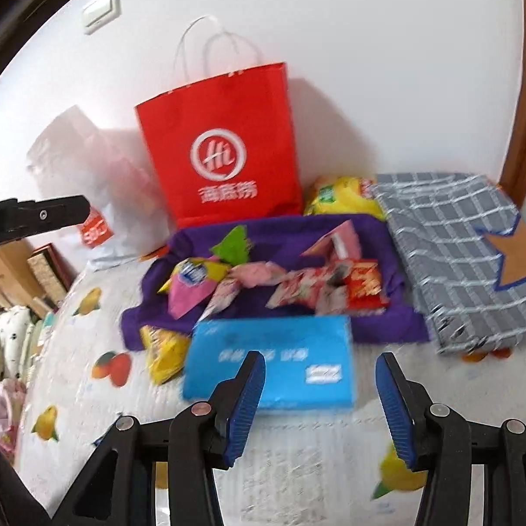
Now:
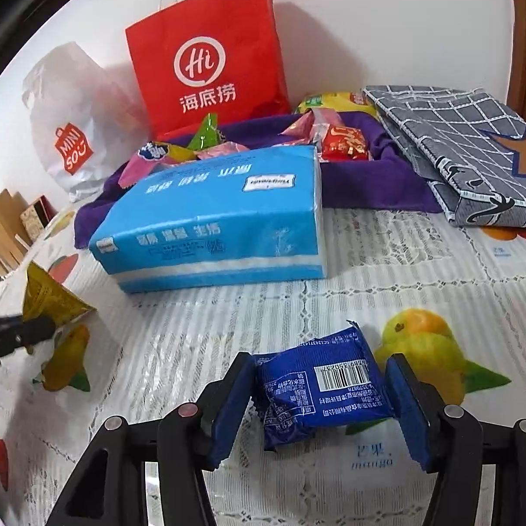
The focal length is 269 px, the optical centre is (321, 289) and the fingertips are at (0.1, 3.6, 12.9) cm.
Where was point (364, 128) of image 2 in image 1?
[378, 257]
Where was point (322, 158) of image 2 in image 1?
[347, 304]
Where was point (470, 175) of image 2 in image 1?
[454, 325]
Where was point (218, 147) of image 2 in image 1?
[252, 266]
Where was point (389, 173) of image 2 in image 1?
[397, 324]
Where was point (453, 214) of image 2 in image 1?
[440, 350]
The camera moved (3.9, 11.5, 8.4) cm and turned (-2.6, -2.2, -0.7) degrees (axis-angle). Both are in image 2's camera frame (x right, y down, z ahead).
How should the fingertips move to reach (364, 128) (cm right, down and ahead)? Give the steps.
Same point in image 1: (378, 257)
Lens distortion: too large to triangulate
Depth by eye ≈ 25.7 cm
Right of the camera ≈ 4.9 cm
Down from the camera ≈ -17.9 cm
Offset = (right, down, depth) - fingertips = (4.9, -17.9, 25.7) - (0.1, 3.6, 12.9) = (4.8, -21.5, 12.8) cm
If I closed now, would that point be between the fingertips? no
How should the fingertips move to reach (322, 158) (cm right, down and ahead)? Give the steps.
Same point in image 1: (347, 304)
Lens distortion: too large to triangulate
Depth by eye ≈ 21.1 cm
Right of the camera ≈ 0.1 cm
Down from the camera ≈ -11.3 cm
Offset = (right, down, depth) - fingertips = (0.1, -11.3, 21.1) - (0.1, 3.6, 12.9) = (0.0, -14.9, 8.2) cm
If I closed now, would that point be between the fingertips? no
